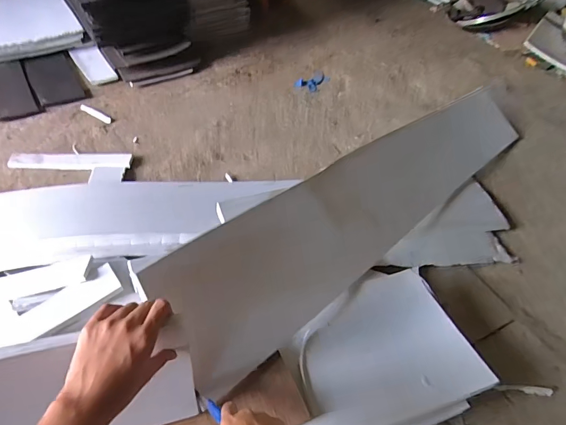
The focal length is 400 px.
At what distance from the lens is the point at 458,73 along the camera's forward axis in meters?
1.356

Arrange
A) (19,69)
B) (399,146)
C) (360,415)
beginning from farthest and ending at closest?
(19,69) → (399,146) → (360,415)

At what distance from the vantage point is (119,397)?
33.7 centimetres

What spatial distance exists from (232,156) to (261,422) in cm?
68.7

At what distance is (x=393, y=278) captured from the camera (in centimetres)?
71.8

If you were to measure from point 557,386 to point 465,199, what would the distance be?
1.264 ft

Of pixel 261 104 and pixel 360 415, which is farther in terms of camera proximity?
pixel 261 104

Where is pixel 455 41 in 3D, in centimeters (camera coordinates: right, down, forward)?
(62.3, -62.5, 153.5)

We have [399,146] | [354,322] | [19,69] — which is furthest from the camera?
[19,69]

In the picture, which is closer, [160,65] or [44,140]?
[44,140]

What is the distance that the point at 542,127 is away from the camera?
1.207 metres

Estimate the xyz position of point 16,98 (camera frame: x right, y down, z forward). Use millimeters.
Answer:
(-746, -320, 1025)

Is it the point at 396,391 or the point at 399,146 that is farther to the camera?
the point at 399,146

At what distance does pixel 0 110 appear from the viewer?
3.256 feet

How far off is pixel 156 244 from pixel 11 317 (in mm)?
252

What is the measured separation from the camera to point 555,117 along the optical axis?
125.6cm

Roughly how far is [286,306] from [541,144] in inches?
35.14

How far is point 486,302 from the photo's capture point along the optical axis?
2.790 ft

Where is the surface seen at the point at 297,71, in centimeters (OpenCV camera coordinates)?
(4.3, -45.4, 129.0)

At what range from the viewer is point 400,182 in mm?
818

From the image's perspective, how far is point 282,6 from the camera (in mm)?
1542

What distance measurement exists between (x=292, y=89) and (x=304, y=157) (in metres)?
0.308

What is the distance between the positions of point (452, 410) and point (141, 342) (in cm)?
48.8
